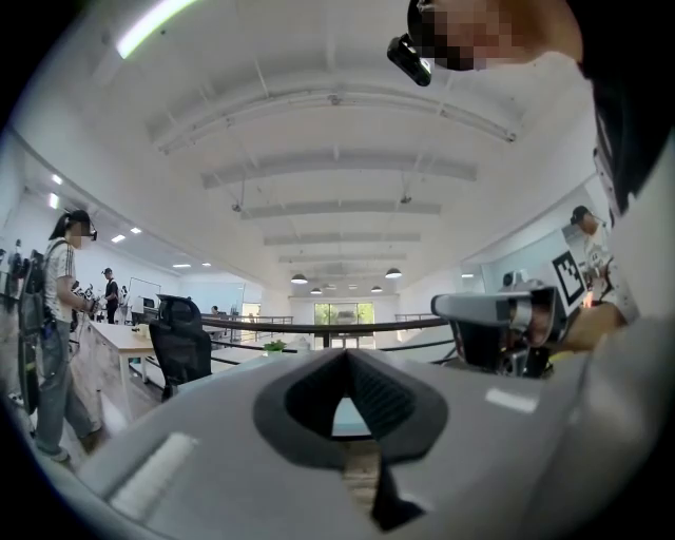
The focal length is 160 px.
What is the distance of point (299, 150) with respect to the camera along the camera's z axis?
233.8 centimetres

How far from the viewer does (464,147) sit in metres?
2.040

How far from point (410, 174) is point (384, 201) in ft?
3.693

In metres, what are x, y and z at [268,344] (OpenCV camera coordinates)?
(-0.526, 0.552, 1.037)

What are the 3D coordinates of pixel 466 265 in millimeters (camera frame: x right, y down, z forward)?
(3907, -111, 4184)

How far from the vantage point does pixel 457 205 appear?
143.59 inches

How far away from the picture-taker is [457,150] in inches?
84.49

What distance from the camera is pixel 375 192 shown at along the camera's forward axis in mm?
3555

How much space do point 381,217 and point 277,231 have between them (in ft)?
10.668

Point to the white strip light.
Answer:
(154, 23)

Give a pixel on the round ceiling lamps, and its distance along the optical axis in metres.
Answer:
(391, 274), 5.098 metres

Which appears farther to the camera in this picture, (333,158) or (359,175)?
(359,175)

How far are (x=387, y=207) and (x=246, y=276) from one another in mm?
4665

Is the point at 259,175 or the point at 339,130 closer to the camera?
the point at 339,130

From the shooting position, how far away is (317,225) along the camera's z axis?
4.691 metres

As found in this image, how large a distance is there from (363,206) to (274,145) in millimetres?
2530

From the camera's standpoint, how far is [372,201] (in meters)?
3.928

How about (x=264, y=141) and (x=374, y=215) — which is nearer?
(x=264, y=141)

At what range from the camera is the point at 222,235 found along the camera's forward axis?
333.3cm
